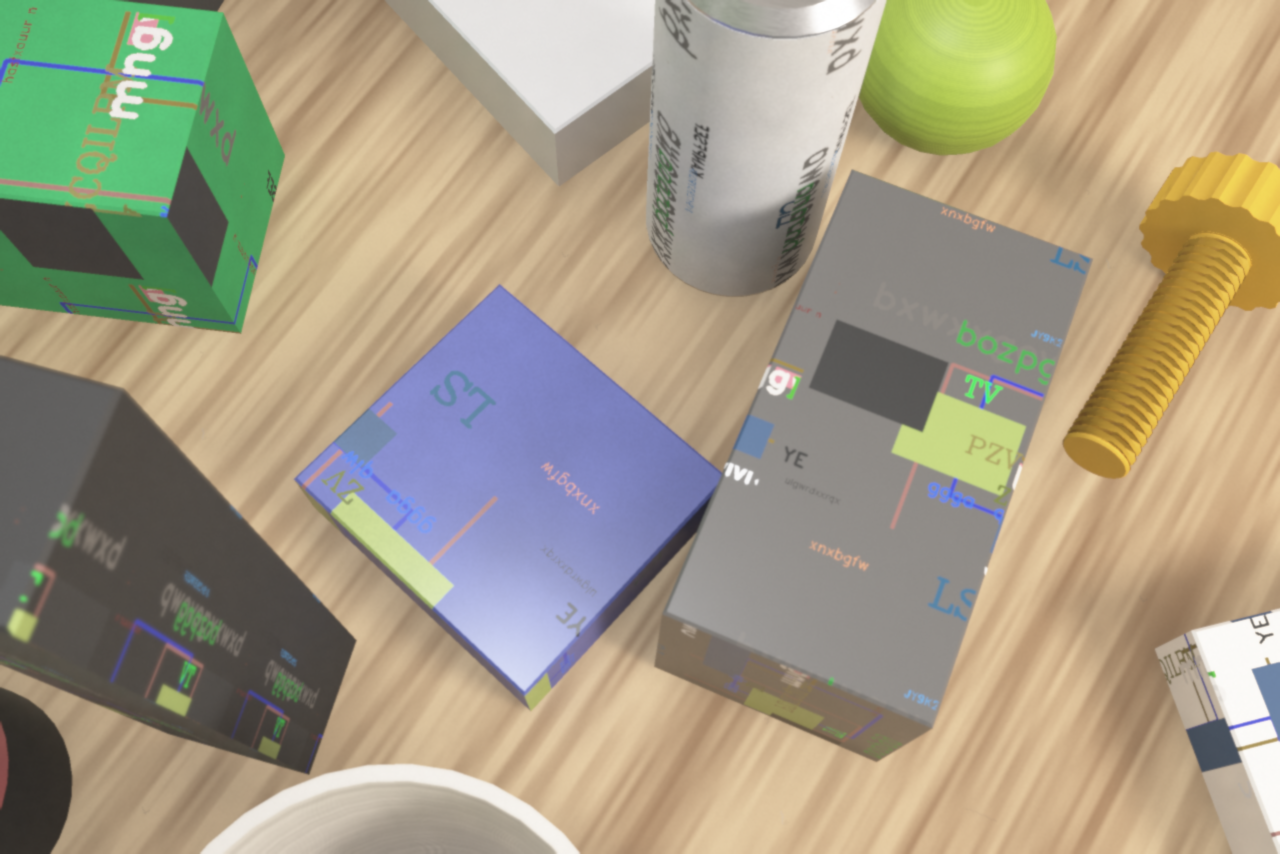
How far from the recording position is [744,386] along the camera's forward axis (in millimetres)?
394

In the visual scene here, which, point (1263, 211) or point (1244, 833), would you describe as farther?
point (1263, 211)

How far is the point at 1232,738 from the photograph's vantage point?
1.102ft

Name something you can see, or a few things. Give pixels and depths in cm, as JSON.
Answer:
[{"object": "bolt", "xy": [1209, 270], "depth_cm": 37.4}]

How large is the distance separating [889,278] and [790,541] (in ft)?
0.240

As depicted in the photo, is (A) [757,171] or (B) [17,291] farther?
(B) [17,291]

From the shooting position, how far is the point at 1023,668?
0.366 m

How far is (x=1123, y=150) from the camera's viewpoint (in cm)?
42.5

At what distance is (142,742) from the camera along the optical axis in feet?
1.166

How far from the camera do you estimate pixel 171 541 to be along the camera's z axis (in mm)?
223

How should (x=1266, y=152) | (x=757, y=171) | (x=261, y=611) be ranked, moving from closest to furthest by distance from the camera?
(x=261, y=611), (x=757, y=171), (x=1266, y=152)

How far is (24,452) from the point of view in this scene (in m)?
0.188

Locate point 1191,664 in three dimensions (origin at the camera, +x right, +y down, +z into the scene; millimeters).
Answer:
(145, 62, 349)

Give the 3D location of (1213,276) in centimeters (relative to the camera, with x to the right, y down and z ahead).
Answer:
(16.2, -4.3, 37.5)

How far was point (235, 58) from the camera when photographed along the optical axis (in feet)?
1.198

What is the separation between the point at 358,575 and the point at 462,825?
11.1 cm

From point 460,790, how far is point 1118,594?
0.697 feet

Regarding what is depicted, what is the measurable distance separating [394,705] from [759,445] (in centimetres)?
12.7
